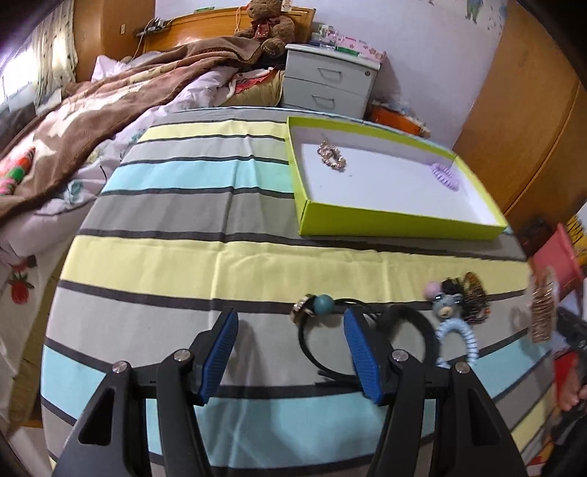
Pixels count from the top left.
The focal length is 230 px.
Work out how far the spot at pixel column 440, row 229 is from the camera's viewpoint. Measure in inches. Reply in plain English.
Maybe 6.8 inches.
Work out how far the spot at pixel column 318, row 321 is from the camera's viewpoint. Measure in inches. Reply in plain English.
Maybe 5.3 inches.
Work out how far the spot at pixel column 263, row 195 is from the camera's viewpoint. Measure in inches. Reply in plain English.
Maybe 7.4 inches.
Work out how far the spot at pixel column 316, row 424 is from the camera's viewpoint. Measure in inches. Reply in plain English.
Maybe 3.9 inches.
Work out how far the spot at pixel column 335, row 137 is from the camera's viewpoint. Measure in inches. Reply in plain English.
Maybe 9.6 inches.
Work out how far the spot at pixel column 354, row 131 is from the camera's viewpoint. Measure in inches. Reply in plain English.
Maybe 9.5 inches.
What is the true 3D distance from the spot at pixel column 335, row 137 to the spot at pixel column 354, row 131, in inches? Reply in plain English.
roughly 1.0 inches
